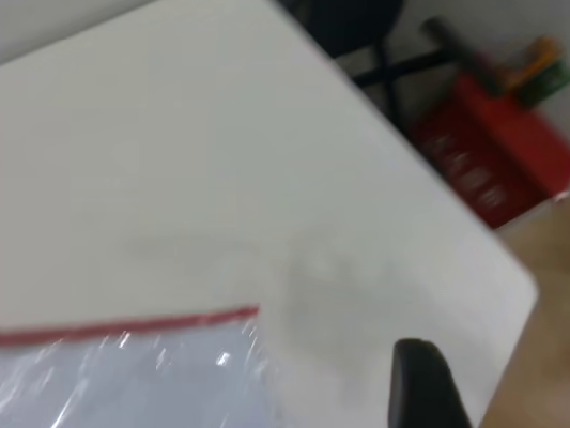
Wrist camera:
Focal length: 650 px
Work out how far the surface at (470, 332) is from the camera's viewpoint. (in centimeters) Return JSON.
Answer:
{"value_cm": 80.3}
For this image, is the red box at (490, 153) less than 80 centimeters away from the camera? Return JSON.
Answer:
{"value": false}
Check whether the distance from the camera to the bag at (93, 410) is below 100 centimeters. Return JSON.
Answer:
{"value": true}
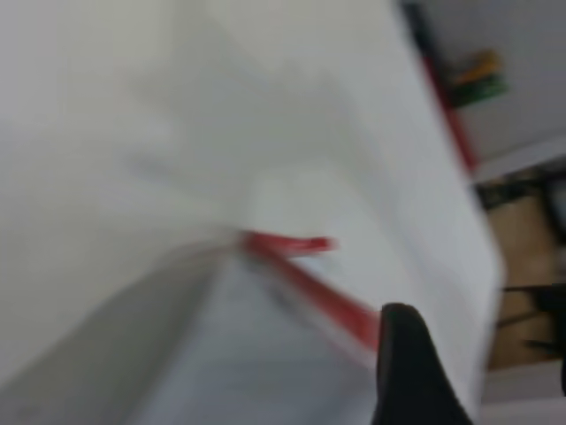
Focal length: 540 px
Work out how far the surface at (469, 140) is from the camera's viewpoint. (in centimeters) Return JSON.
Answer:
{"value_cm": 163.1}
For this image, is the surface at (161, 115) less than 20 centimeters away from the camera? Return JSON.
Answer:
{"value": false}
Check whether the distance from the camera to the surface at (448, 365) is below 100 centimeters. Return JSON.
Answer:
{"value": true}
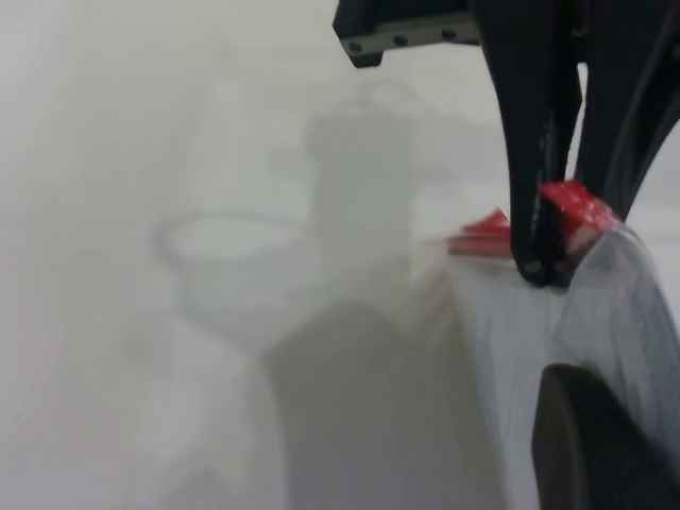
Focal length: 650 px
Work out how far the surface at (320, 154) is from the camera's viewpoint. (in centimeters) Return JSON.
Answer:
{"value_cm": 41.5}
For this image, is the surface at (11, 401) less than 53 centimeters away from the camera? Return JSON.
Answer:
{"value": true}
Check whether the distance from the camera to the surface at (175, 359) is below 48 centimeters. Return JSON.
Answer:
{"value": true}
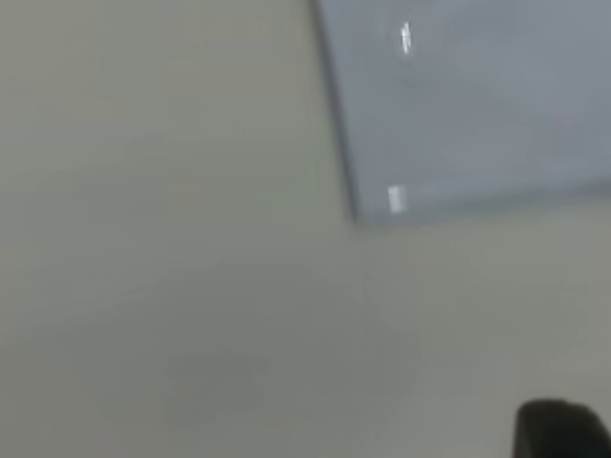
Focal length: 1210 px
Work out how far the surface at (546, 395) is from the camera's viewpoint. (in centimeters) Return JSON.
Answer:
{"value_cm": 52.2}
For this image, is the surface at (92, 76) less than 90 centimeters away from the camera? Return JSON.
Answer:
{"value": true}
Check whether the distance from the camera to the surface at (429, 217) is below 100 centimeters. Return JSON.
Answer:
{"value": true}
